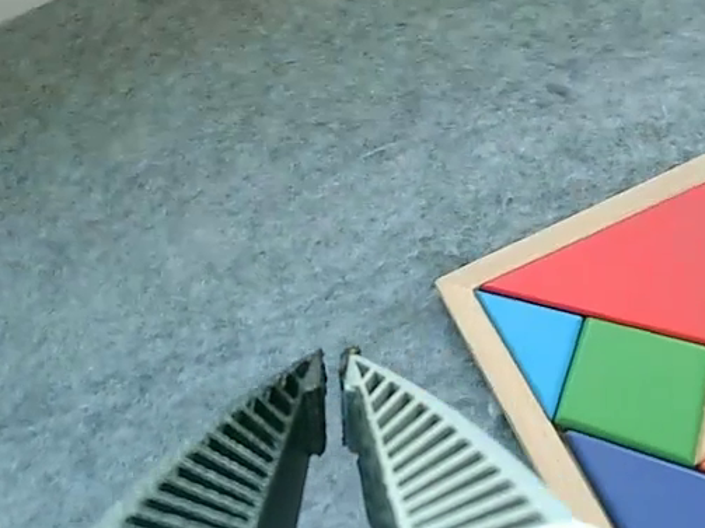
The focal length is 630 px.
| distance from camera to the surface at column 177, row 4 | 366 mm. |
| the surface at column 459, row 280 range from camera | 212 mm. |
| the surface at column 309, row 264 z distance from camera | 243 mm. |
